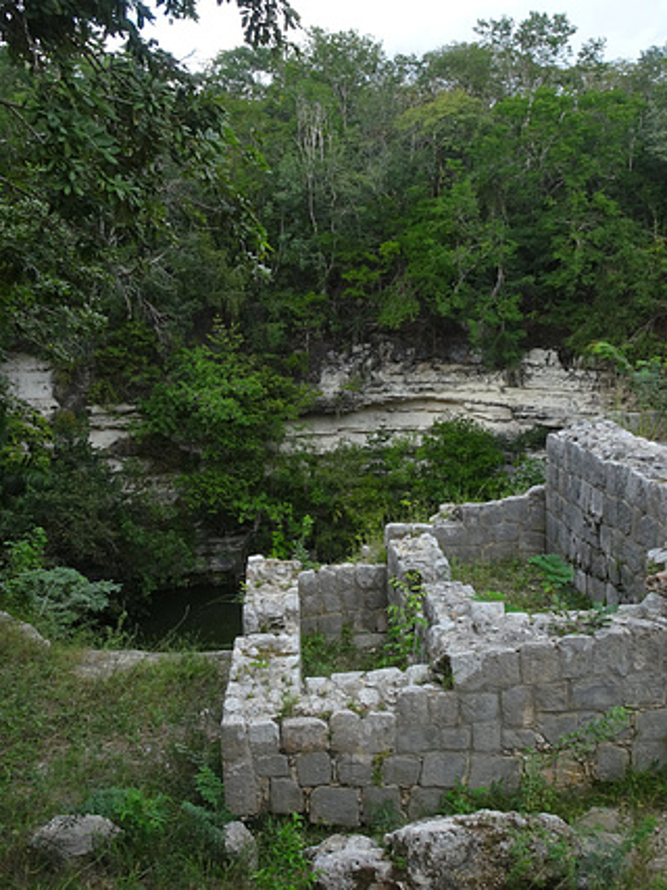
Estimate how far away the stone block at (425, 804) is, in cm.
420.7
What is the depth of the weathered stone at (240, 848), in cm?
373.8
